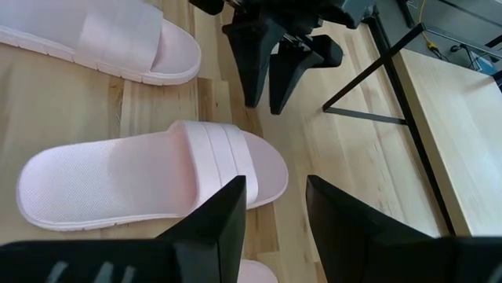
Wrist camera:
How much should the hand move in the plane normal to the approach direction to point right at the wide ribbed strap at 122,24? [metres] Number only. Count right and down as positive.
[-0.151, -0.079]
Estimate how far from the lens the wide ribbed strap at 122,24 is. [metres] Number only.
0.265
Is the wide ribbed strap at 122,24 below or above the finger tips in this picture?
above
